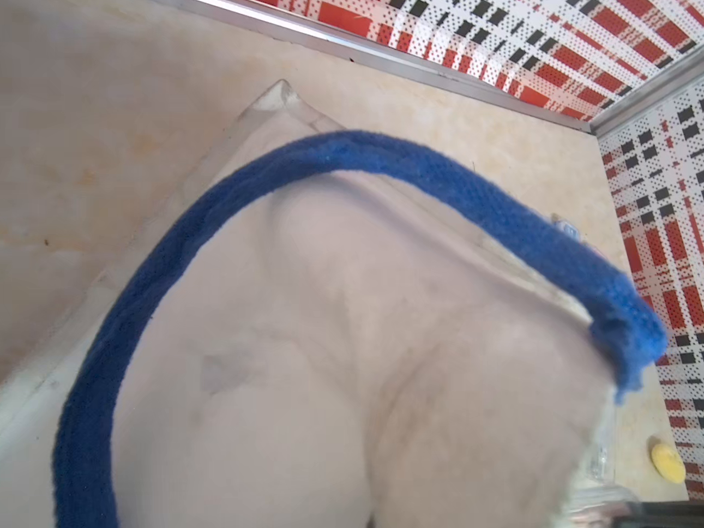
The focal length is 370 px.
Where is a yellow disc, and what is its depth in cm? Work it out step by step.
Location: (666, 459)
Endpoints: (656, 444), (681, 483)
Size in pixels = √((681 − 656)² + (483 − 444)²) = 46 px
True size ≈ 7.1 cm
Distance from the camera = focal length × true size / size in pixels = 370 × 7.1 / 46 = 57.1 cm
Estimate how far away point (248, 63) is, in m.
0.37
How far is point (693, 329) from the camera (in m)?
0.68
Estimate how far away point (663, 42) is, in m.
0.58
